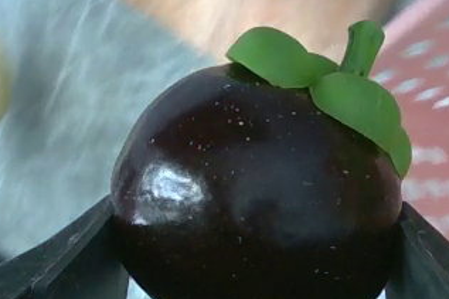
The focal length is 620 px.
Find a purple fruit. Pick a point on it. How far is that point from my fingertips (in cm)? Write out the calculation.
Where the fingertips would meet: pixel (260, 209), depth ~ 14.9 cm
Purple fruit: pixel (241, 175), depth ~ 11.2 cm
Ahead = object depth - fingertip depth = 11.2 - 14.9 = -3.7 cm
Right of the fingertips ~ -0.2 cm
Down from the fingertips ~ -1.1 cm
Distance = sqrt(ahead**2 + right**2 + down**2) = sqrt((-3.7)**2 + (-0.2)**2 + (-1.1)**2) = 3.9 cm
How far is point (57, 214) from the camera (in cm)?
45.7
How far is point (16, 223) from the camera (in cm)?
49.6
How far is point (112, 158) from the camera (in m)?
0.42
